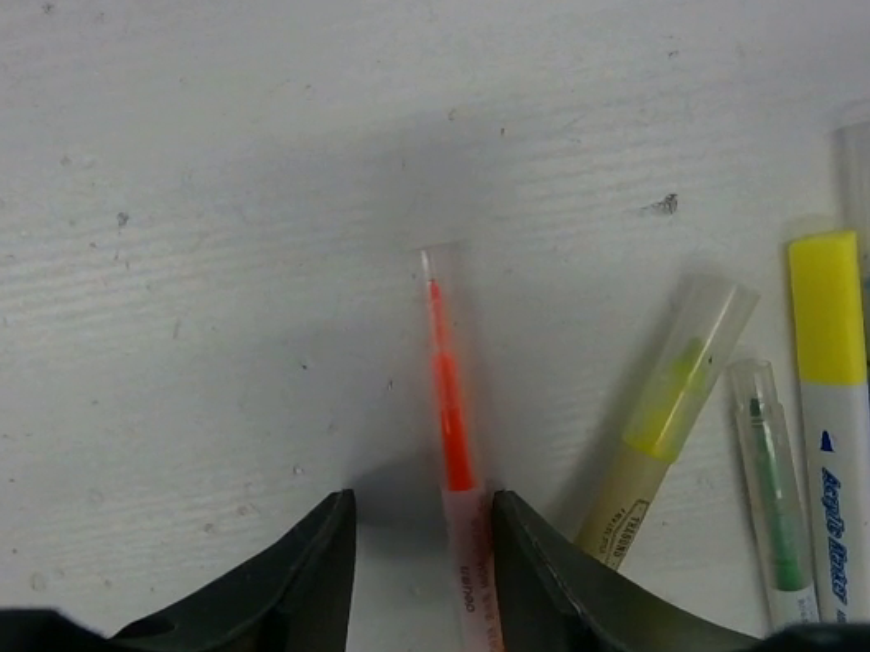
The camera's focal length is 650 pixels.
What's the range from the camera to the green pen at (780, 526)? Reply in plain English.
That's 14.5 cm.
